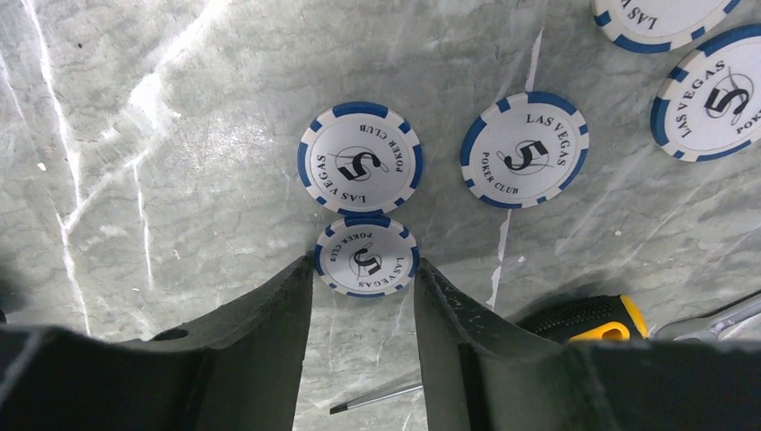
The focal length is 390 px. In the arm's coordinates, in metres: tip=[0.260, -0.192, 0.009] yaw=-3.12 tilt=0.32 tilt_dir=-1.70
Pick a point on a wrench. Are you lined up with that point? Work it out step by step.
Wrench: at (695, 328)
Going straight down, the gripper lands at: (363, 263)
Error right in the picture ≈ 0.147 m
Error up in the picture ≈ -0.036 m
Picture right, in the arm's axes = (cos(yaw), sin(yaw)) = (cos(-3.12), sin(-3.12)) = (-1.000, -0.022)
Picture up, in the arm's axes = (-sin(yaw), cos(yaw)) = (0.022, -1.000)
Move = error right · picture right + error up · picture up = 0.147 · (-1.000, -0.022) + (-0.036) · (0.022, -1.000) = (-0.148, 0.033) m
Target = tip + move = (0.260, -0.192) + (-0.148, 0.033) = (0.112, -0.159) m
Length of the move = √((-0.148)² + 0.033²) = 0.152 m
Lined up (within 0.02 m)? 0.152 ≥ 0.02, so no
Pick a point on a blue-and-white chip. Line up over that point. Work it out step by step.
Blue-and-white chip: at (527, 138)
Going straight down, the gripper lands at: (363, 263)
Error right in the picture ≈ 0.051 m
Error up in the picture ≈ 0.052 m
Picture right, in the arm's axes = (cos(yaw), sin(yaw)) = (cos(-3.12), sin(-3.12)) = (-1.000, -0.022)
Picture up, in the arm's axes = (-sin(yaw), cos(yaw)) = (0.022, -1.000)
Move = error right · picture right + error up · picture up = 0.051 · (-1.000, -0.022) + 0.052 · (0.022, -1.000) = (-0.050, -0.053) m
Target = tip + move = (0.260, -0.192) + (-0.050, -0.053) = (0.210, -0.245) m
Length of the move = √((-0.050)² + (-0.053)²) = 0.073 m
Lined up before the move (within 0.02 m)? 0.073 ≥ 0.02, so no
